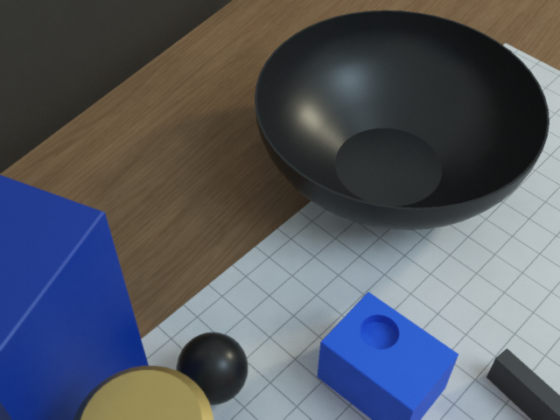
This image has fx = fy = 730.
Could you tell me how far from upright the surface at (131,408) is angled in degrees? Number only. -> 90
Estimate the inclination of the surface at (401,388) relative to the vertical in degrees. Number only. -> 90
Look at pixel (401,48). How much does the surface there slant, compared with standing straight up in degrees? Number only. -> 31
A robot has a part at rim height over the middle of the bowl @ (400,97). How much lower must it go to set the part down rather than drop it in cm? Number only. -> 6.5
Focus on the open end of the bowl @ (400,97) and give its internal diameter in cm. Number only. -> 18.8
